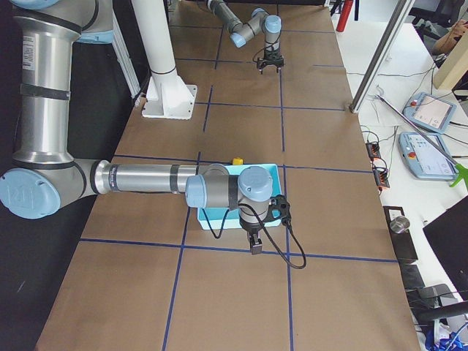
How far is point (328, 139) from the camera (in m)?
1.340
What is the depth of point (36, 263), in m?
0.950
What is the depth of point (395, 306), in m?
0.909
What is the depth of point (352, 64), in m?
1.866
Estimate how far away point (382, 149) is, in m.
1.424
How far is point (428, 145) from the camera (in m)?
1.392
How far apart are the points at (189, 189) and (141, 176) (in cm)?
19.5
